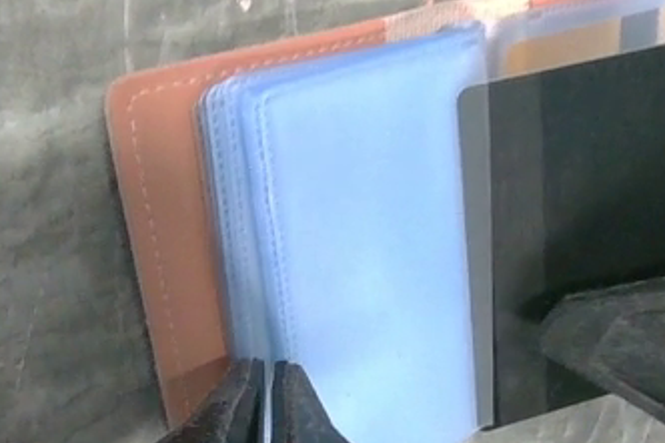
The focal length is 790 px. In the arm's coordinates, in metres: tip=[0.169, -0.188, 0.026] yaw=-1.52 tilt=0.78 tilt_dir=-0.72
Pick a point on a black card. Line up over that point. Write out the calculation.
Black card: pixel (575, 197)
Going straight down, the gripper lands at: (251, 343)
Gap right in the image: about 0.067 m
Gap up in the image: about 0.028 m
Image right, in the arm's axes = (cos(yaw), sin(yaw)) = (cos(-1.52), sin(-1.52)) = (0.051, -0.999)
Image up, in the arm's axes = (-sin(yaw), cos(yaw)) = (0.999, 0.051)
Move = gap right * image right + gap up * image up = 0.067 * (0.051, -0.999) + 0.028 * (0.999, 0.051) = (0.031, -0.066) m
Target = tip + move = (0.169, -0.188) + (0.031, -0.066) = (0.200, -0.254) m
Length of the move = sqrt(0.031^2 + (-0.066)^2) = 0.073 m
Lined up already (within 0.02 m)? 0.073 >= 0.02, so no
